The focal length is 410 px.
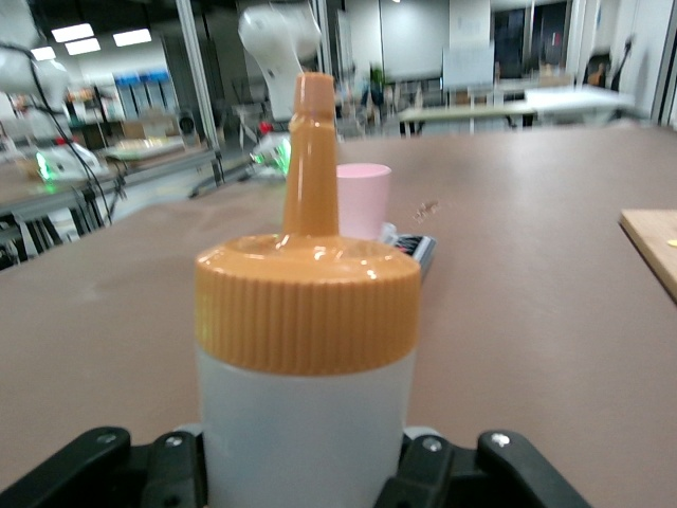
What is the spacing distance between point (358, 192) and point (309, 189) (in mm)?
364

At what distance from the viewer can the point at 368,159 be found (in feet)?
4.01

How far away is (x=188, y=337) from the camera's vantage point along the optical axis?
40.6 cm

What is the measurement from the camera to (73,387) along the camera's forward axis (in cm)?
34.8

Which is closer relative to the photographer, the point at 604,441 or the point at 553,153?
the point at 604,441

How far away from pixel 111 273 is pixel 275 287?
0.59 meters

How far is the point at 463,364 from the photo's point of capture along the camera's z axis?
1.079 feet

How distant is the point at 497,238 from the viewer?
1.846 ft

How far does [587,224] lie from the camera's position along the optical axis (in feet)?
1.91

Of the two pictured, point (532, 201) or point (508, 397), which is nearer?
point (508, 397)

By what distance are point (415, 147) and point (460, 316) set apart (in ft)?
3.44

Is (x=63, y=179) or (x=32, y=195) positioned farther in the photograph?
(x=63, y=179)

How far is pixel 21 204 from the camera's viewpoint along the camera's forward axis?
4.042 ft

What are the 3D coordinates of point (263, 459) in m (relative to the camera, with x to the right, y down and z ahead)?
(-0.017, 0.044, 0.089)

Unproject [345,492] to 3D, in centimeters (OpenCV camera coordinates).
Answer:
(0.1, 5.2, 8.9)

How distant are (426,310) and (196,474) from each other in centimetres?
33.8

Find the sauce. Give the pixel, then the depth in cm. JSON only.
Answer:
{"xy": [307, 349], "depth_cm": 8.3}

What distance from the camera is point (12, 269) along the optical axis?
633mm
